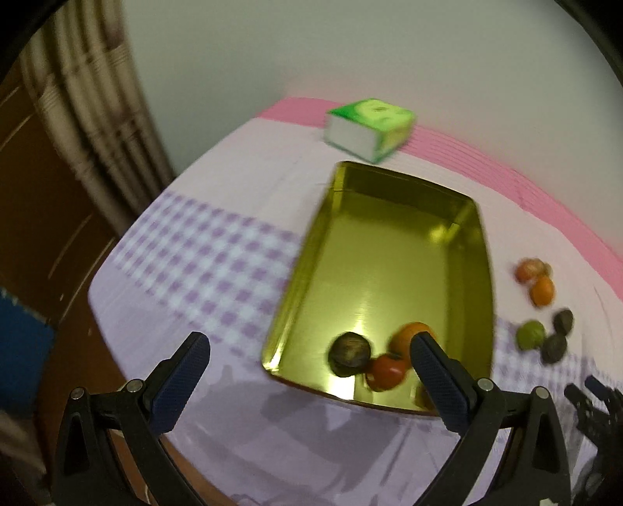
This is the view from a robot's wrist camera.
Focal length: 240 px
The estimated width of the dark fruit is 0.035m.
From the look of it, the green tissue box is 0.297m from the camera.
The dark fruit lies at roughly 0.175m from the camera.
